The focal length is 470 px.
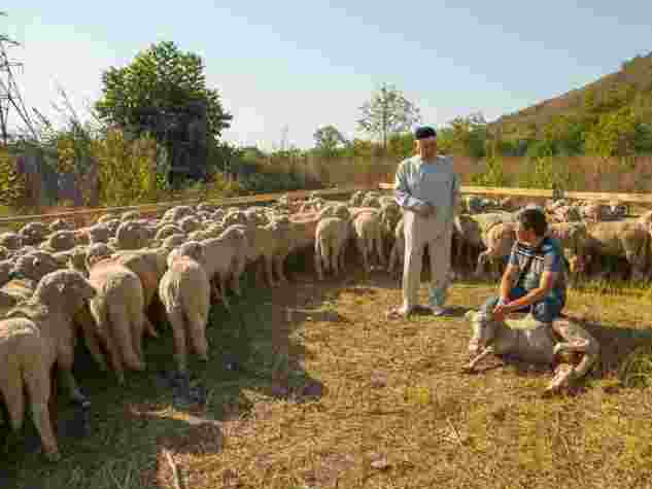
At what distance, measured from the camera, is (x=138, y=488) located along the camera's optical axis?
12.3 feet

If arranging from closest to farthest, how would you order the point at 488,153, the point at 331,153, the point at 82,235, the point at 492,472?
1. the point at 492,472
2. the point at 82,235
3. the point at 488,153
4. the point at 331,153

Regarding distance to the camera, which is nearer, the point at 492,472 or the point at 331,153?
the point at 492,472

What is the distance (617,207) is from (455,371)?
663 centimetres

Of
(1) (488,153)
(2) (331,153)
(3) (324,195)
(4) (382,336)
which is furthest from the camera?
(2) (331,153)

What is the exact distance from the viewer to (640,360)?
15.3 feet

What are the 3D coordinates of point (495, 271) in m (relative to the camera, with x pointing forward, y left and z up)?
(8.62, -3.27, -0.52)

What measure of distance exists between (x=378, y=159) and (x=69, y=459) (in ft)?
80.4

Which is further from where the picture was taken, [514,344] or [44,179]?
[44,179]

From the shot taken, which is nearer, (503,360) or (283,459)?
(283,459)

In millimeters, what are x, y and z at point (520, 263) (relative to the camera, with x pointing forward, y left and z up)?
(5096, -2228, -213)

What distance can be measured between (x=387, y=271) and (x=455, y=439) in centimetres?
567

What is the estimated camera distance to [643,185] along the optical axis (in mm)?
15796

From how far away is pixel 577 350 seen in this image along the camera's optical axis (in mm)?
4514

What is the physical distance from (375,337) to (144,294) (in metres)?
2.87

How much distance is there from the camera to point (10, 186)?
17.7 m

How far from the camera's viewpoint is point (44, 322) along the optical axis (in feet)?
15.1

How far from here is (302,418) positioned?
445 centimetres

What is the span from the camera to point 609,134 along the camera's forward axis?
2116 cm

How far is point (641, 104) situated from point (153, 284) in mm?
60888

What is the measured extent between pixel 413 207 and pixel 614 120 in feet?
69.2

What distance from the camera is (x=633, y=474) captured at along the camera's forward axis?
318cm

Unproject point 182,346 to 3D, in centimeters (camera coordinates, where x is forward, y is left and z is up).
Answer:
(536, 147, -109)
